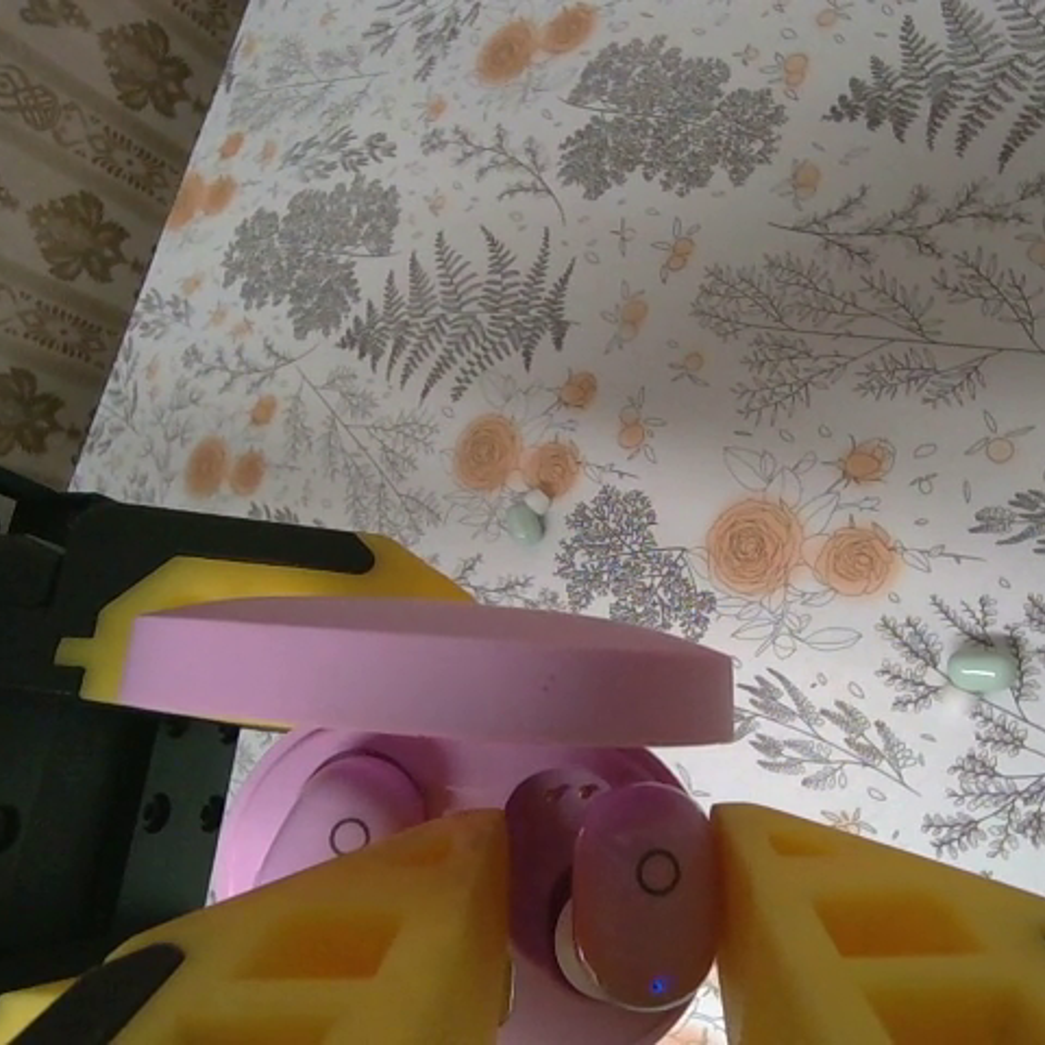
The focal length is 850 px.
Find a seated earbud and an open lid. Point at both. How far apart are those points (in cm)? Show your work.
Seated earbud: at (342, 828), depth ≈ 9.0 cm
Open lid: at (429, 665), depth ≈ 6.5 cm
Difference across the image ≈ 2.6 cm
Depth difference = 9.0 - 6.5 = 2.5 cm
Total distance = sqrt(difference across the image^2 + depth difference^2) = sqrt(2.6^2 + 2.5^2) = 3.6 cm
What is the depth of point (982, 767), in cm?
28.8
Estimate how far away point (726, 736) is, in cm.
8.0
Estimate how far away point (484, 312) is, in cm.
44.4
